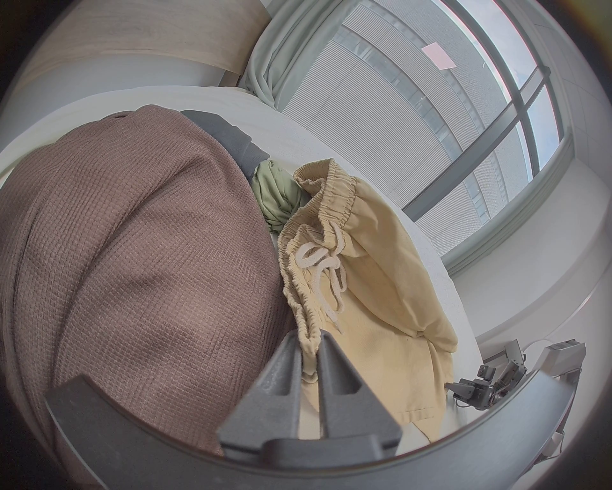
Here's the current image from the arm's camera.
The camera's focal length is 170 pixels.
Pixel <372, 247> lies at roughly 155 millimeters from the camera.
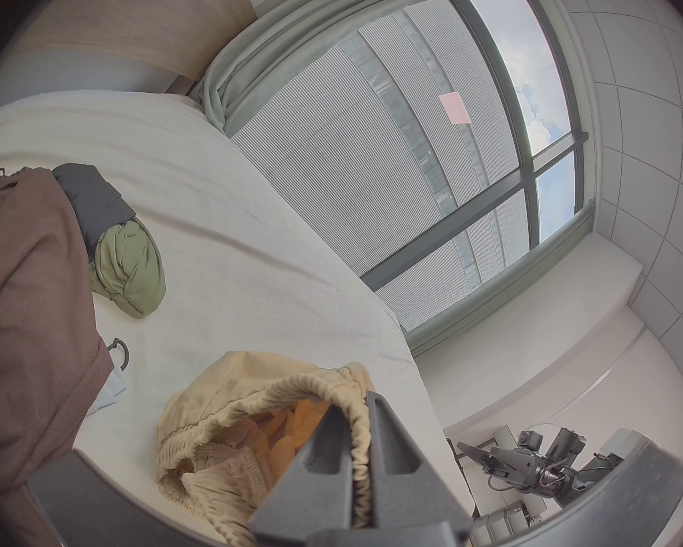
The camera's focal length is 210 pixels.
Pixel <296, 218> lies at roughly 1038 millimeters from the camera.
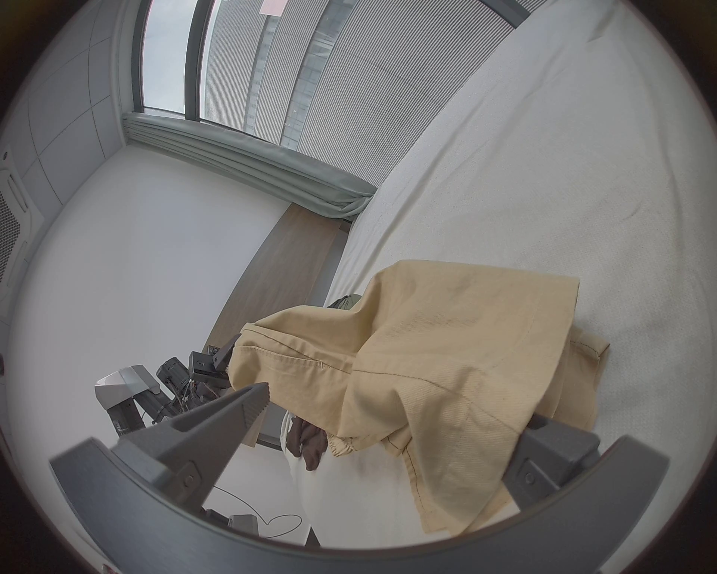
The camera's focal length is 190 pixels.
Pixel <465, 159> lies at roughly 314 millimeters from the camera.
